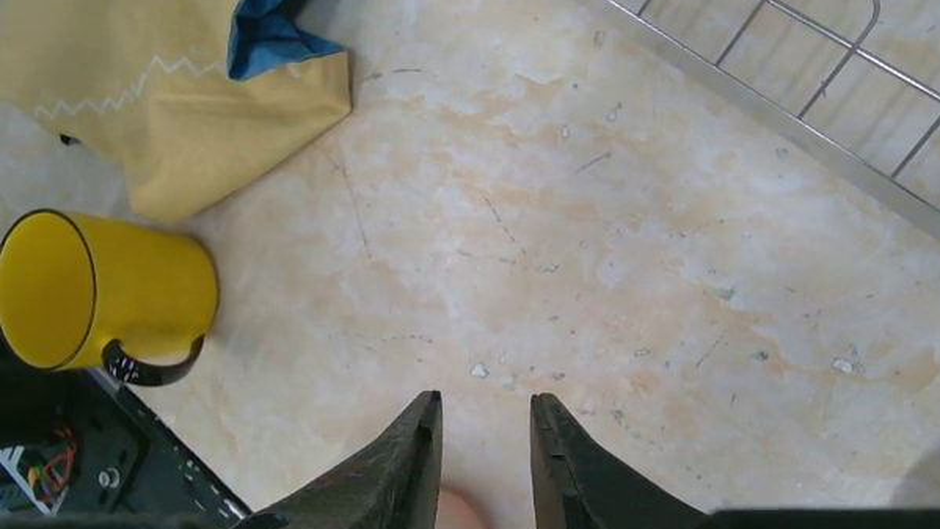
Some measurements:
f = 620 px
When laying out callouts, which side of the yellow mug, left or right, is farther from the gripper? Answer: Left
If someone slid the yellow mug farther out on the gripper's same side, would it move right or left as seen by the camera? Answer: Left
